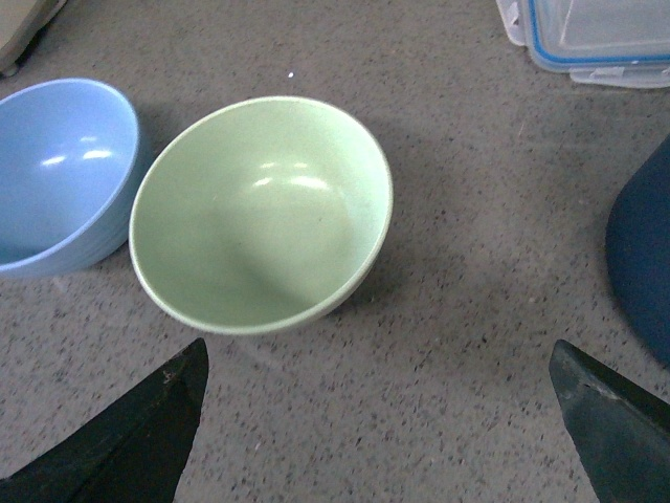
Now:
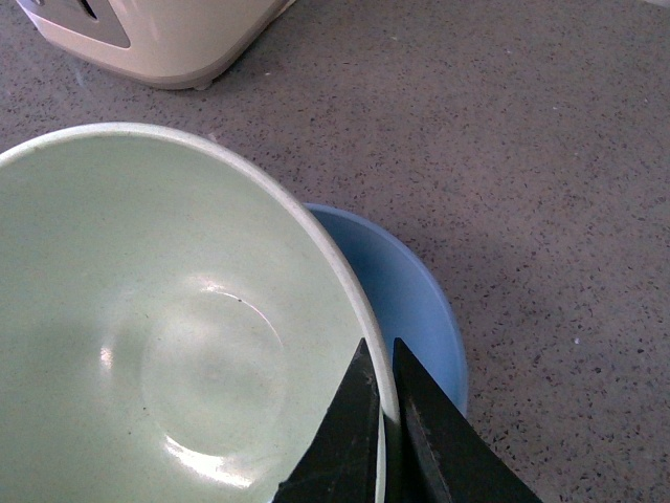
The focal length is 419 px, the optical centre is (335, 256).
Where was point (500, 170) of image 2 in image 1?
[226, 47]
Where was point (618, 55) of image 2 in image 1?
out of view
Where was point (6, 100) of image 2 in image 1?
out of view
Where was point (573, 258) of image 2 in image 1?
[279, 80]
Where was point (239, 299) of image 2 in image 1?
out of view
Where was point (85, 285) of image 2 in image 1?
out of view
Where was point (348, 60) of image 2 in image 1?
[114, 20]
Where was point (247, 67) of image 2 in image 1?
[43, 50]
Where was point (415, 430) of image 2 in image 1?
on the gripper
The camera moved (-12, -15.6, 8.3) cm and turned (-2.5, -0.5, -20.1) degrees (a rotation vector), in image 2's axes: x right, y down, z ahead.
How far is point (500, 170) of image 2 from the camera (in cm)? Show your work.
Match in image 1: (226, 47)
Lens distortion: small
Corrected for the turn = (226, 47) rotated by (2.5, 0.5, 20.1) degrees = (311, -1)
Shift in x = 311 - 500 = -189 px
Pixels from centre = 311 - 335 = -24 px
Depth = (focal length * move right - pixels from centre * move ahead) / shift = (419 * (-12) - (-24) * 8.3) / (-189) = (-5028 - (-199.2)) / (-189) = -4828.8 / (-189) = 25.5 cm
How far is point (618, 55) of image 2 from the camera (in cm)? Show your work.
Match in image 1: out of view, so can't triangulate
Depth ≈ 28.9 cm
